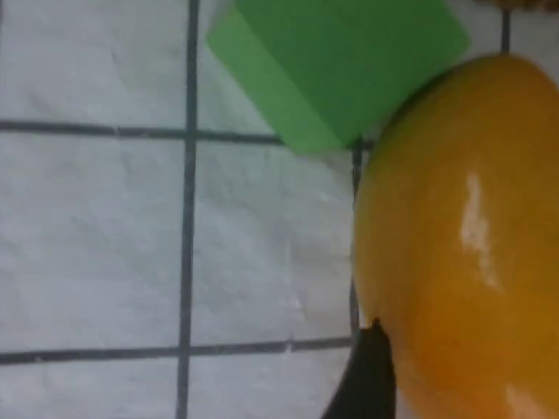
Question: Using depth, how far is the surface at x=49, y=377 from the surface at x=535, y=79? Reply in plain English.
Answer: Looks like 0.112m.

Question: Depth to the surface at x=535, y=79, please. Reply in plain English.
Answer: Estimated at 0.122m.

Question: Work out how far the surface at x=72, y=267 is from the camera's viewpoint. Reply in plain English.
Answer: It's roughly 0.138m from the lens.

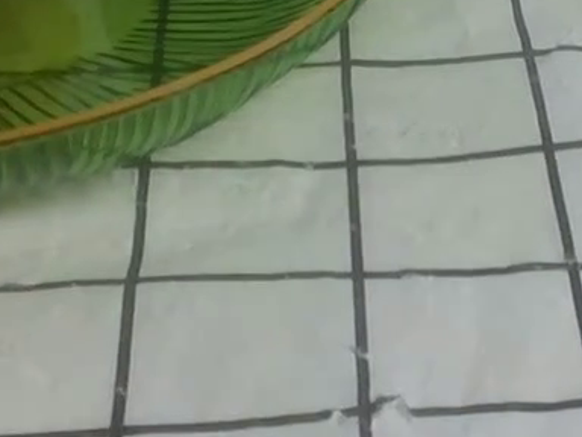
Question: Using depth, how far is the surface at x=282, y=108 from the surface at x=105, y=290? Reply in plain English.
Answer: Looks like 0.073m.

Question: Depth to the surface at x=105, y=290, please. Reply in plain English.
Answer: Estimated at 0.301m.

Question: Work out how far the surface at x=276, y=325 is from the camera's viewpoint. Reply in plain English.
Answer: It's roughly 0.290m from the lens.

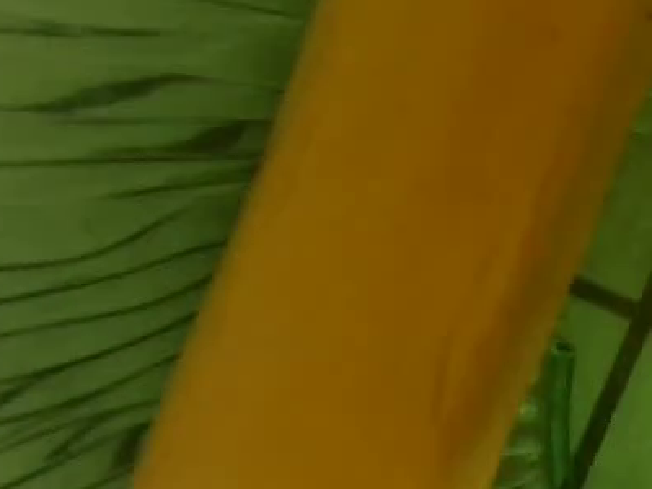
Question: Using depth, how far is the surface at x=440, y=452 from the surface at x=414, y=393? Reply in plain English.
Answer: Looks like 0.006m.

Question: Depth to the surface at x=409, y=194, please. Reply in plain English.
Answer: Estimated at 0.142m.

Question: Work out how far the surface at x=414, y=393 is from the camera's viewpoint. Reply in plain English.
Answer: It's roughly 0.140m from the lens.

